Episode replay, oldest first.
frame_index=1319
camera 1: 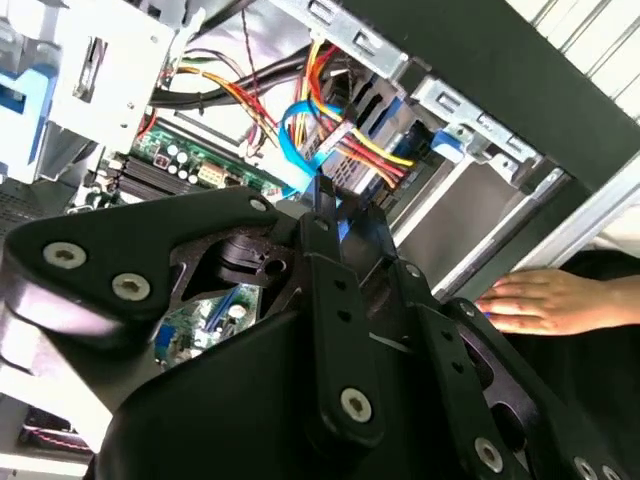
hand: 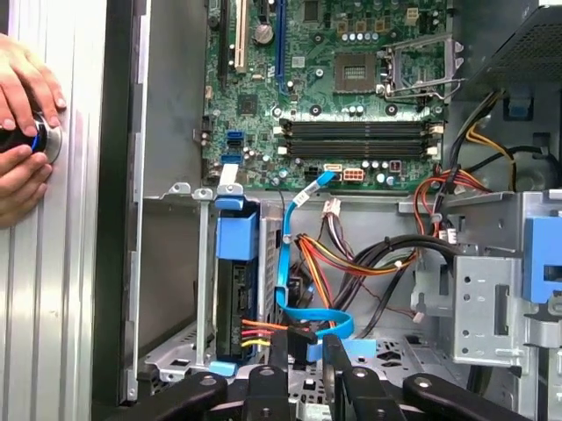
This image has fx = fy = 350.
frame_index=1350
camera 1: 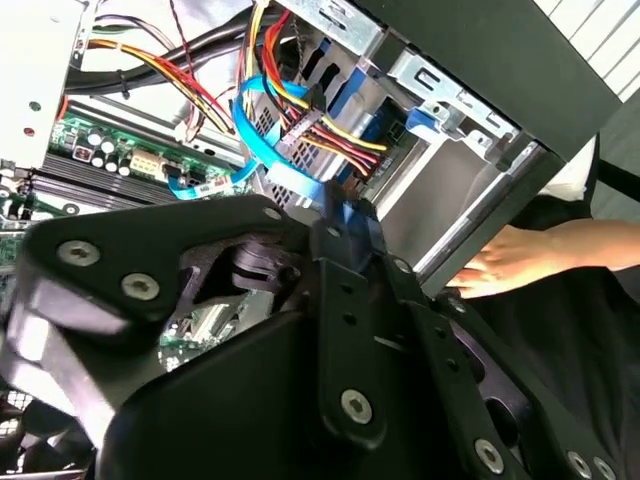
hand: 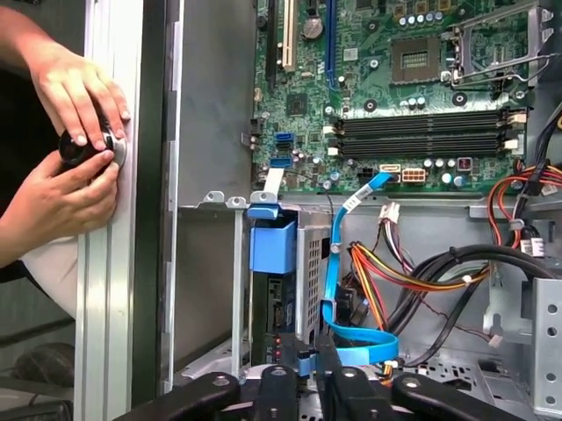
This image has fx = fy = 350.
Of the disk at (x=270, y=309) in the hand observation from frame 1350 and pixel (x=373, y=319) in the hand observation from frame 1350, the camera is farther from pixel (x=373, y=319) in the hand observation from frame 1350.
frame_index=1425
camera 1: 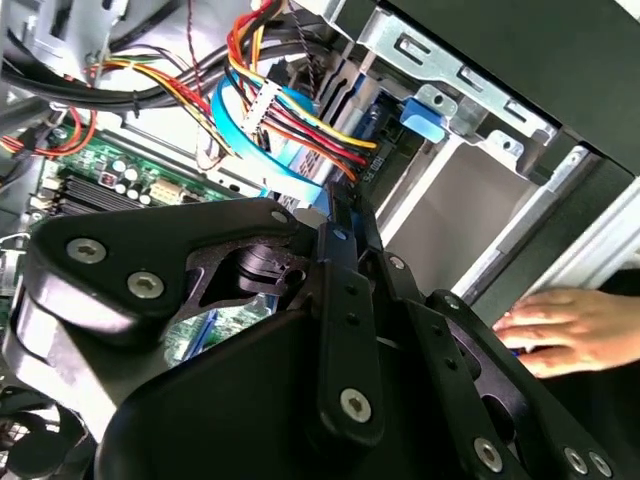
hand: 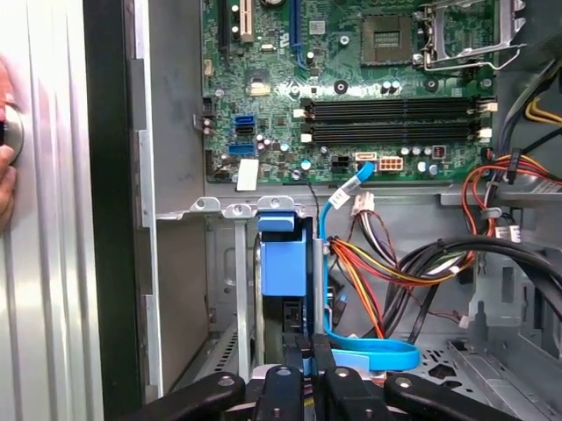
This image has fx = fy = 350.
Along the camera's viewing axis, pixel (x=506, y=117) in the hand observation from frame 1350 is 0.272 m out.
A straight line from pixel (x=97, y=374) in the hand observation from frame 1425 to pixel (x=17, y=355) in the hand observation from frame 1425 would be 0.086 m long.
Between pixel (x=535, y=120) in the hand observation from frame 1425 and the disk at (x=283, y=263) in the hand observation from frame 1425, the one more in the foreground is the disk at (x=283, y=263) in the hand observation from frame 1425.
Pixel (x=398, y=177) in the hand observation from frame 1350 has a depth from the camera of 0.307 m.
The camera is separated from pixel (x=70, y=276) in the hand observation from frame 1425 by 0.347 m.
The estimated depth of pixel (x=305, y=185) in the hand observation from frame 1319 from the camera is 0.357 m.
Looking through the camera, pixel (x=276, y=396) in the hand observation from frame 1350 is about 0.095 m away.
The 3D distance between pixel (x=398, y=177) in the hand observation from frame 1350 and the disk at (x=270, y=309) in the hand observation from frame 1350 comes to 0.172 m.
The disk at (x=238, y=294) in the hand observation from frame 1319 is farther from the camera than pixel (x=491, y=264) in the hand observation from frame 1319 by 0.033 m.
